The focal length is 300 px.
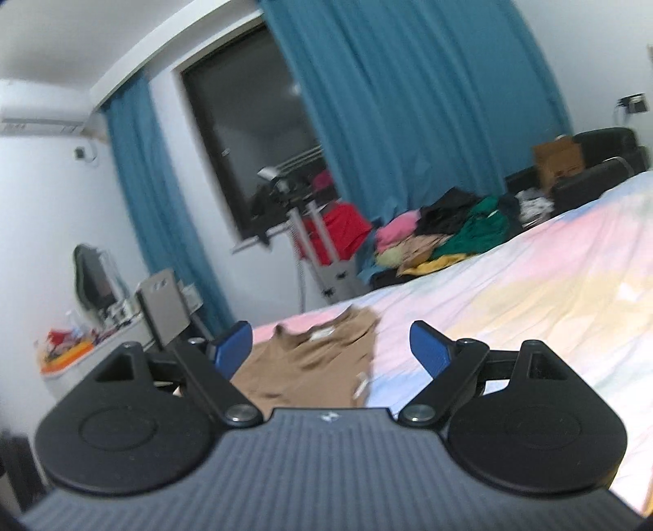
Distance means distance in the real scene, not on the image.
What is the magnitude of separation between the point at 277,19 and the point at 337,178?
119.2 cm

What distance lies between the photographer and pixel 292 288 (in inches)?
81.19

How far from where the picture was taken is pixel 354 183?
1725 millimetres

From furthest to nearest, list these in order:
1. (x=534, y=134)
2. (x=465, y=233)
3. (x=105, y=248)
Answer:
(x=105, y=248) → (x=534, y=134) → (x=465, y=233)

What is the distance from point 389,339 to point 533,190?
1497mm

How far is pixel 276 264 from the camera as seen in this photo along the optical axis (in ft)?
6.741

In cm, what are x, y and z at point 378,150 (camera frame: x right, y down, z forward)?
(27.5, -60.8, 168.1)

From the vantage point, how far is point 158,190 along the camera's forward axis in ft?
6.607

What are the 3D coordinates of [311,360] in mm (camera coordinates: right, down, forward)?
(-39, 208, 574)

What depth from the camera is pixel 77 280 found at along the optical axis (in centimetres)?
137.7

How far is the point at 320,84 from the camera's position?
162.9cm

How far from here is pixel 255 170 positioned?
205.5 centimetres

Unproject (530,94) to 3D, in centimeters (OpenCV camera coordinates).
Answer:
(128.8, -103.5, 144.0)

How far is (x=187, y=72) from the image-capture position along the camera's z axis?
1.910 meters

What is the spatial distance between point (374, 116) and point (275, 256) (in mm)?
1113

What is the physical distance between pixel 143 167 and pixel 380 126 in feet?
5.921

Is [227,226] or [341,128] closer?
[341,128]

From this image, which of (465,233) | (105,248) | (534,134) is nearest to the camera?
(465,233)

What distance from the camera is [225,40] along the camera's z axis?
173.4 centimetres

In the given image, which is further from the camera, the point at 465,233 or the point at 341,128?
the point at 341,128

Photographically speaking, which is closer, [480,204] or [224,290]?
[480,204]

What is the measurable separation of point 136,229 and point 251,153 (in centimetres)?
113.0

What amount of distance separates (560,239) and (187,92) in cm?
249.8
